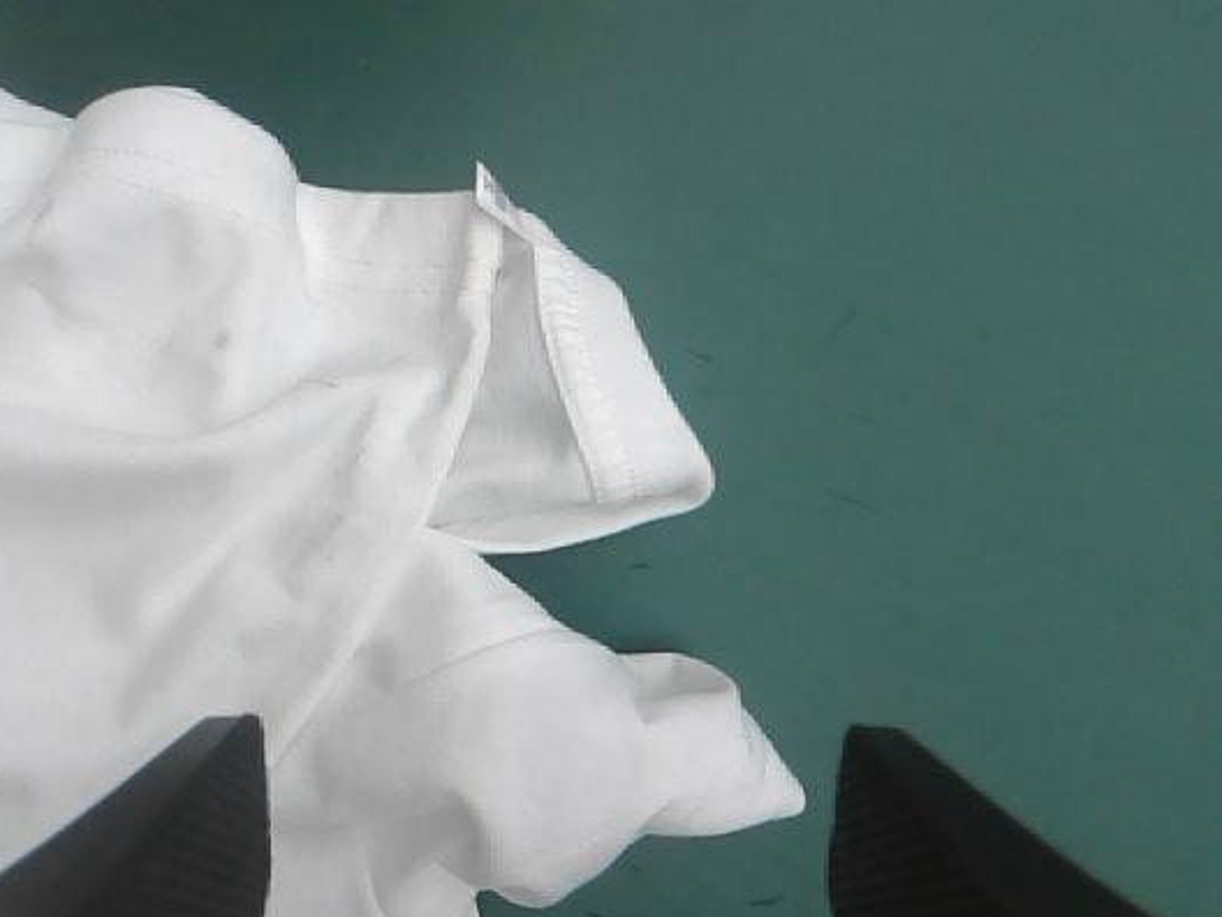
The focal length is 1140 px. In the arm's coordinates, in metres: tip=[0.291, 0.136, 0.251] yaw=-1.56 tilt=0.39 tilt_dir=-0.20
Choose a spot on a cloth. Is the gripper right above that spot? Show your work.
Cloth: pixel (179, 427)
Where the gripper would land: (492, 663)
Gap right in the picture ≈ -0.067 m
Gap up in the picture ≈ 0.050 m
Picture right, in the arm's axes = (cos(yaw), sin(yaw)) = (cos(-1.56), sin(-1.56)) = (0.011, -1.000)
Picture up, in the arm's axes = (-sin(yaw), cos(yaw)) = (1.000, 0.011)
Move = gap right · picture right + gap up · picture up = -0.067 · (0.011, -1.000) + 0.050 · (1.000, 0.011) = (0.049, 0.068) m
Goal = tip + move = (0.291, 0.136) + (0.049, 0.068) = (0.340, 0.204) m
Distance to move = √(0.049² + 0.068²) = 0.084 m
Lined up (within 0.02 m)? 0.084 ≥ 0.02, so no
